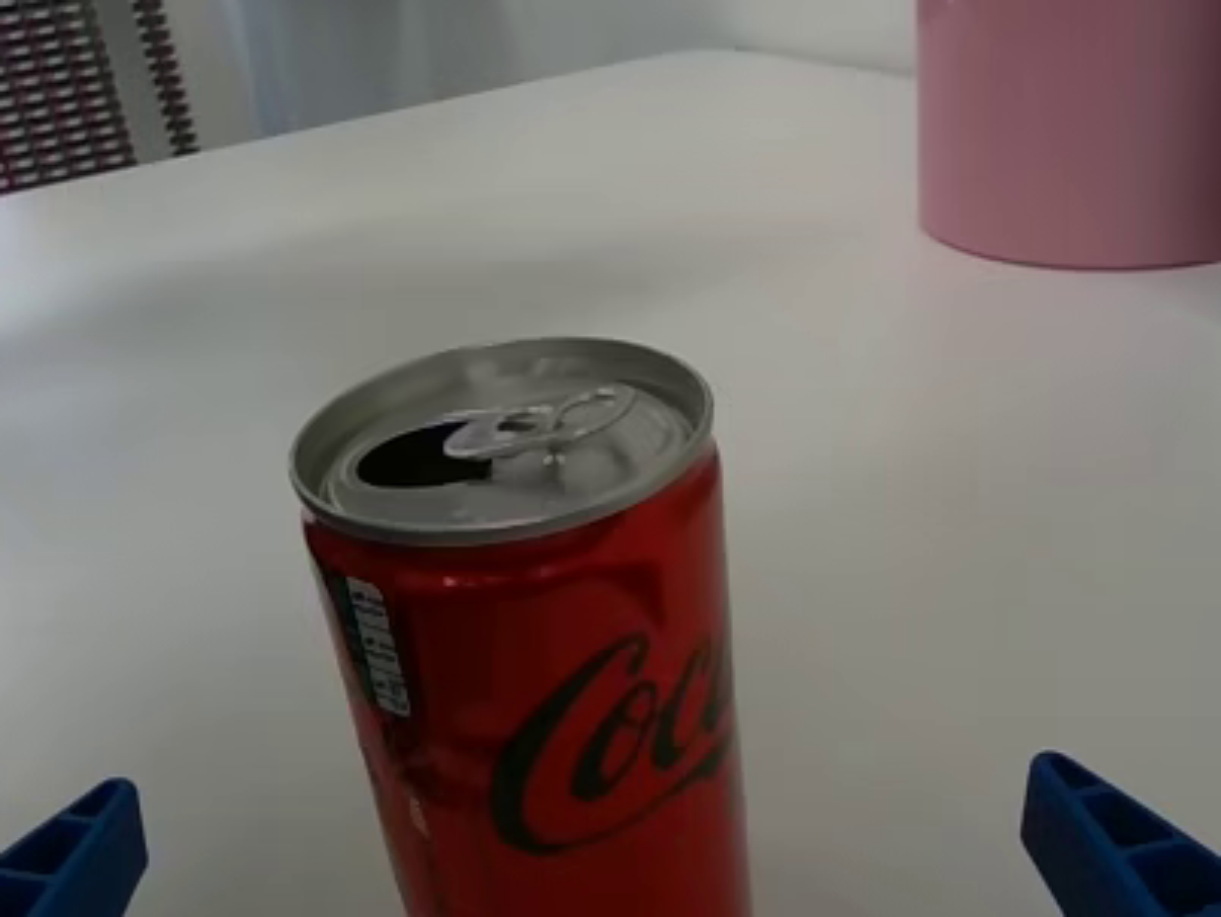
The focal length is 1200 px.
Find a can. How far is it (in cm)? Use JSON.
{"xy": [545, 718], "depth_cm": 13.4}
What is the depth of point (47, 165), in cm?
270.2
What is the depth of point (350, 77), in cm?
192.1
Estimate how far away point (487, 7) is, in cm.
139.1
